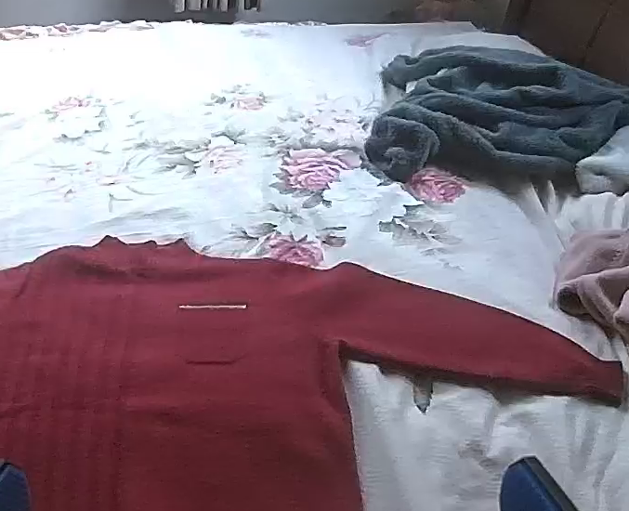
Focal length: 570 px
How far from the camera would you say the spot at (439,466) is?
about 56.5 cm

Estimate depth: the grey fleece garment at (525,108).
about 107.2 cm

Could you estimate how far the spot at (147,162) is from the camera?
about 100.8 cm

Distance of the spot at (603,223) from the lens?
about 87.9 cm

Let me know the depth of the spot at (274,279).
about 75.9 cm

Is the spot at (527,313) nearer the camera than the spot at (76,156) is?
yep

